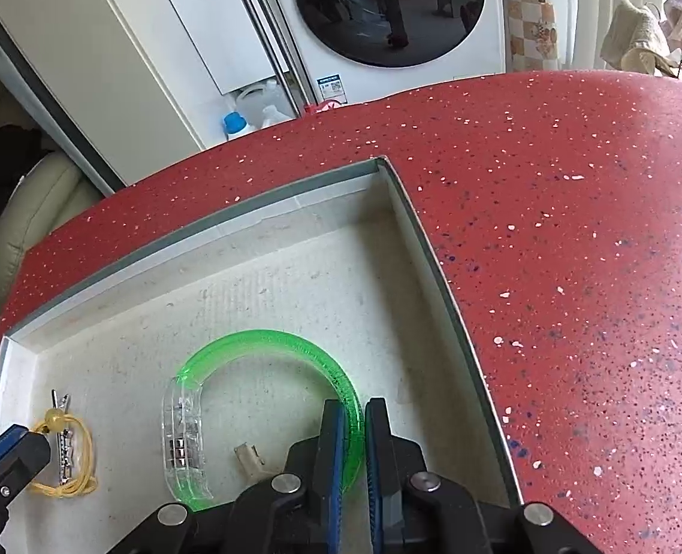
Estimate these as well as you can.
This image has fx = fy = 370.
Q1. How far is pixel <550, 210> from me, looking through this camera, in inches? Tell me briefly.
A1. From the viewpoint of this photo, pixel <550, 210> is 6.3 in away.

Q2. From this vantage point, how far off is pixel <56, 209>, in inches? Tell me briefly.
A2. The camera sees pixel <56, 209> at a depth of 27.6 in.

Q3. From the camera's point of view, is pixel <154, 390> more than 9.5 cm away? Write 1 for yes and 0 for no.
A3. 1

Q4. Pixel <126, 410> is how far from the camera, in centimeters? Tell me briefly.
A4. In this image, the depth of pixel <126, 410> is roughly 15.8 cm.

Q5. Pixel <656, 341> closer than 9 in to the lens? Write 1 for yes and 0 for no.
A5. 1

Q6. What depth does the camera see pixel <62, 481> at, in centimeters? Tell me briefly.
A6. In camera coordinates, pixel <62, 481> has a depth of 13.6 cm.

